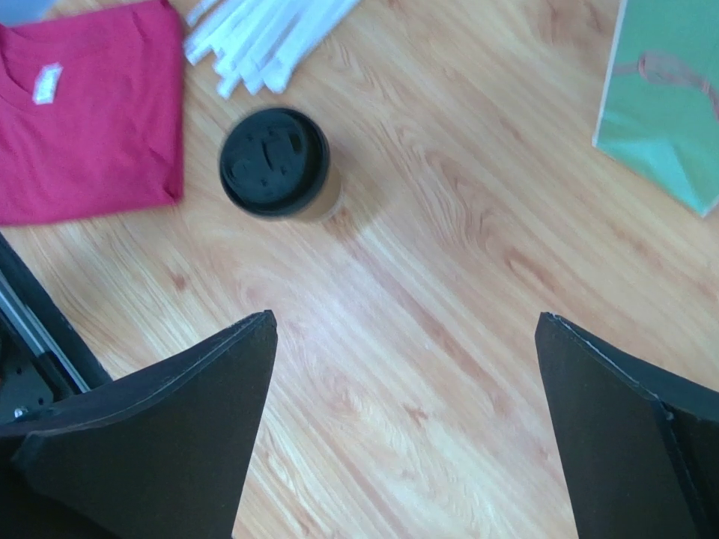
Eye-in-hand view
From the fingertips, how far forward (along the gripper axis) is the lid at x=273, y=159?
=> 21.2 centimeters along the approach axis.
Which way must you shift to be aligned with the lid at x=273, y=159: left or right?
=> Left, that's it.
